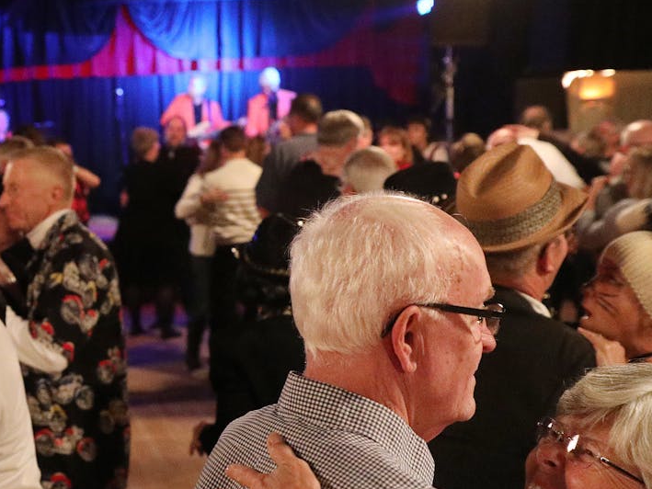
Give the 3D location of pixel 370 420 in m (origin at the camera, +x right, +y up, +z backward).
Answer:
(0.04, -0.17, -1.09)

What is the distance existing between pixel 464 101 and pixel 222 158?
5486mm

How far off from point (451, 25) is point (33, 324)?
7.07m

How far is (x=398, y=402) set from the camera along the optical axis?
1.12 metres

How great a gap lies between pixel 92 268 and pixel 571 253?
313cm

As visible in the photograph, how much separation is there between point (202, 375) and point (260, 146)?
171 centimetres

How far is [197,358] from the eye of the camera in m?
7.28

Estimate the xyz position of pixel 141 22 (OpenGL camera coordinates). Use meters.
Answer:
(-2.45, 2.94, -14.67)

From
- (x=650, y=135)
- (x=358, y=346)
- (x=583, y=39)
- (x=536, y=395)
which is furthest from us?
(x=583, y=39)

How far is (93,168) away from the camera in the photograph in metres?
15.5

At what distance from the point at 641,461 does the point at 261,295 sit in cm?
171

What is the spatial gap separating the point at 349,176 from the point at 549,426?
8.21 ft

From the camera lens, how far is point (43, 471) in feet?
9.45

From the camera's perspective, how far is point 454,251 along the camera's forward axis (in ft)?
3.68

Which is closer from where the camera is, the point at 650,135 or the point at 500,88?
the point at 650,135

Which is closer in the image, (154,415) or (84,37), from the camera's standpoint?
(154,415)

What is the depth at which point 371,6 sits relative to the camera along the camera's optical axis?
557 inches

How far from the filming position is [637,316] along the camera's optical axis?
2.33 meters

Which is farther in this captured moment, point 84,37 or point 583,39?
point 84,37

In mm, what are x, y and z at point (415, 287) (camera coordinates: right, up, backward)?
(86, -42, -1092)

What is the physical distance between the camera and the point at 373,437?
108cm

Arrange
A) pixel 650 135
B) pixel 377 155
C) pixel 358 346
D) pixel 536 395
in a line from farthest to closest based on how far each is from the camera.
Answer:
pixel 650 135 → pixel 377 155 → pixel 536 395 → pixel 358 346

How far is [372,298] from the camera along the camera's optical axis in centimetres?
109
